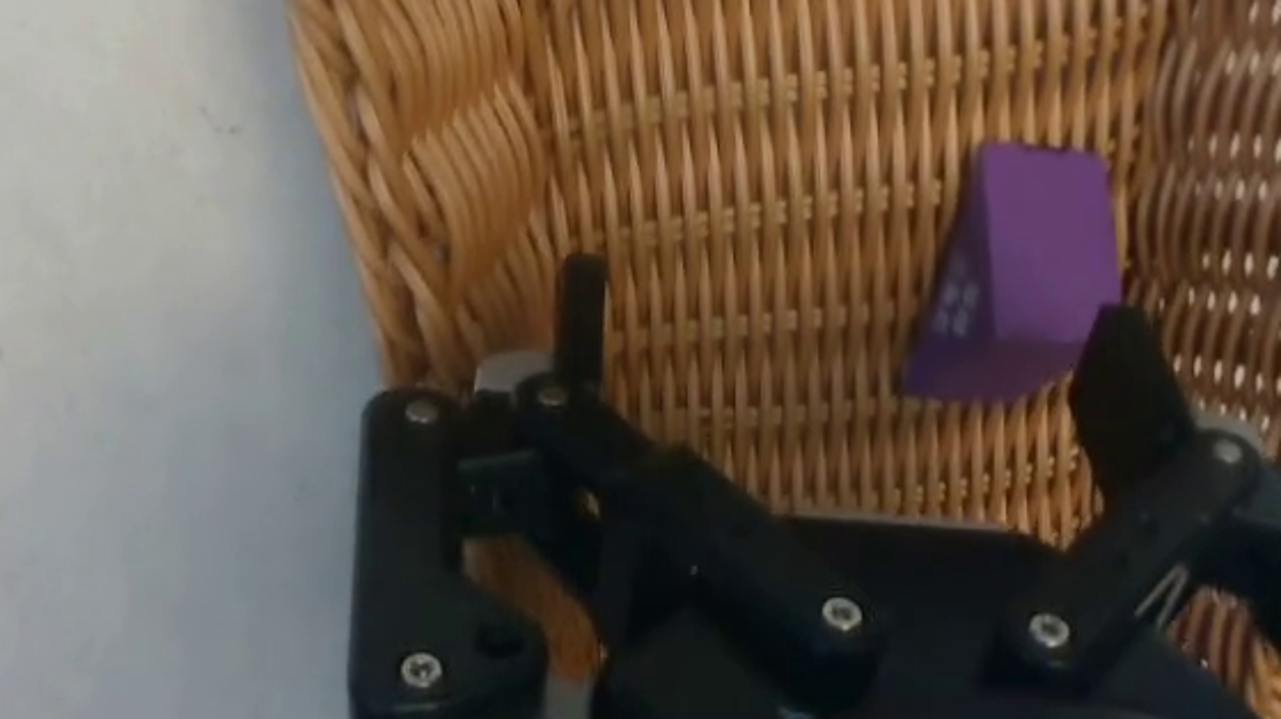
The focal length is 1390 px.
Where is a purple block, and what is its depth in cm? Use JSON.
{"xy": [1030, 275], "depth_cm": 28.7}
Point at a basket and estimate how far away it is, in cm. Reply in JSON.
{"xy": [743, 120], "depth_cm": 28.5}
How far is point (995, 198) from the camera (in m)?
0.288
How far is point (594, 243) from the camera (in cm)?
29.4
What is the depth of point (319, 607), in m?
0.350
